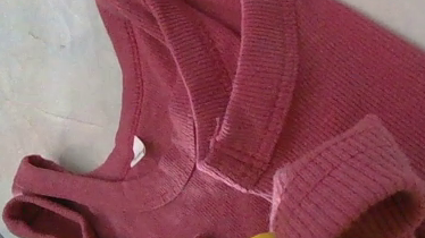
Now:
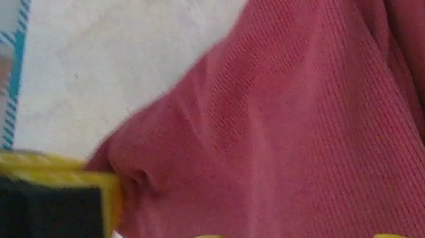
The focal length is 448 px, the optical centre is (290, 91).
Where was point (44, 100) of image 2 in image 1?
out of view
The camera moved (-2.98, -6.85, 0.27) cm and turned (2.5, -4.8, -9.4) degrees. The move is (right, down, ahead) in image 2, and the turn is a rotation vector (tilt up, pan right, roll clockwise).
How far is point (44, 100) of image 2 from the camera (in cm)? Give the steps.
Same point in image 1: out of view, so can't triangulate
Depth ≈ 43.7 cm
